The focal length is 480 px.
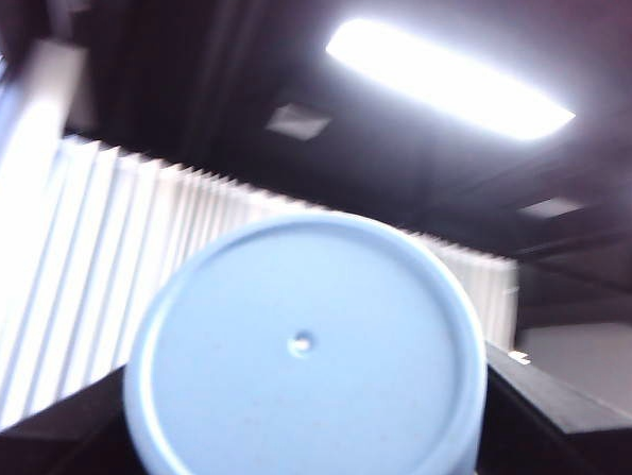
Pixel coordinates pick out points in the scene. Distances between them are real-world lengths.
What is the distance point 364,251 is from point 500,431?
5.3 cm

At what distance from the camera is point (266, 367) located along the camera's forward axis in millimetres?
96

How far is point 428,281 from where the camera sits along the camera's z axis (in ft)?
0.346

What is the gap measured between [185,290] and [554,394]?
78mm

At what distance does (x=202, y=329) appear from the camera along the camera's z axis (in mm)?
101

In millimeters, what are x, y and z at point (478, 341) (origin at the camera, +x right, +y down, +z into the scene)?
(33, 21, 97)

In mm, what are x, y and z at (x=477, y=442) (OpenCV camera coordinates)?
(31, 39, 92)

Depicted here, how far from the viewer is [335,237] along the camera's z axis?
0.114 metres

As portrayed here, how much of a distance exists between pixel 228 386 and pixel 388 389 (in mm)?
31

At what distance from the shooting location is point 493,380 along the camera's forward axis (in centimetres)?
11.1

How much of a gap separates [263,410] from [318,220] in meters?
0.046

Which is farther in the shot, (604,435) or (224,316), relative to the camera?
(224,316)

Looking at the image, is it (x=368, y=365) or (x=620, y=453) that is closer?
(x=620, y=453)

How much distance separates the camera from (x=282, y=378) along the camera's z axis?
94 mm

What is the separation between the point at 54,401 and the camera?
0.089 m

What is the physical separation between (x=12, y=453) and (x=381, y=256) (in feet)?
0.251

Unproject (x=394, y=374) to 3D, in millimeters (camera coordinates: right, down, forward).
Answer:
(15, 27, 95)

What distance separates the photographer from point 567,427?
3.44 inches

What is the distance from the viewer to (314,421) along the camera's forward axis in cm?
9.0

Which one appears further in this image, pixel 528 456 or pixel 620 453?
pixel 528 456
